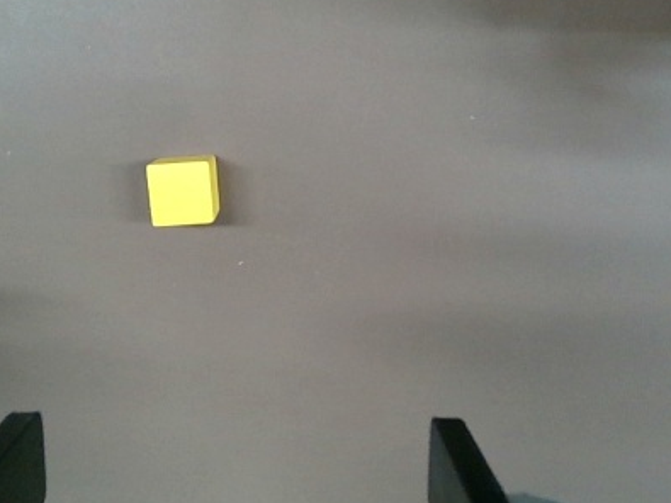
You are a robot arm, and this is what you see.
<question>In the image seen by the wrist camera, must the arm shift upward or downward to aim at the yellow block?</question>
<answer>In the gripper's camera frame, the direction toward the yellow block is up.</answer>
<question>Is the yellow block sitting left or right of the fingertips?</question>
<answer>To center on the yellow block, the arm must translate left.</answer>
<question>How far off is the yellow block from whoever took this picture? No need to be exact.</question>
<answer>In camera coordinates, the yellow block has a depth of 513 mm.</answer>
